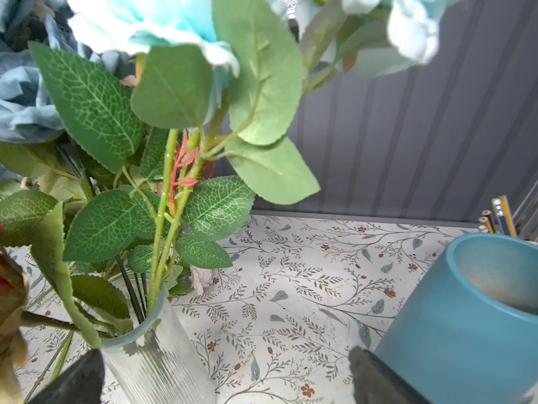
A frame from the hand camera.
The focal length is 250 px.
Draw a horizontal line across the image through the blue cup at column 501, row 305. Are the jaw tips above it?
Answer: no
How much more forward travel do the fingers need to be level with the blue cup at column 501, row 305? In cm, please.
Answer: 5.0
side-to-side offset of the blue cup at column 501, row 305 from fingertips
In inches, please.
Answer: right 6.2
